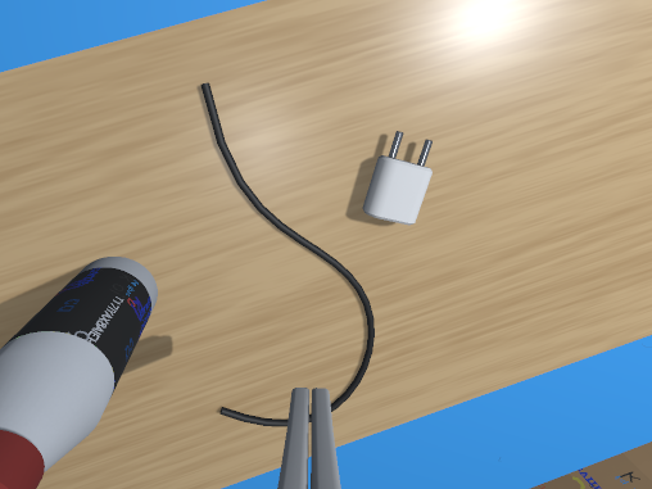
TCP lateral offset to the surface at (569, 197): right: 17.6 cm
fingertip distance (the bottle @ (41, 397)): 9.2 cm
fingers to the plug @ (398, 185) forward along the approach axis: 8.5 cm
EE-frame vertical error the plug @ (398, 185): up: 7.1 cm
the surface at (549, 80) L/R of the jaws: right
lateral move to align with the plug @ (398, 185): right: 5.0 cm
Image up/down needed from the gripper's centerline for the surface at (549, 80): up
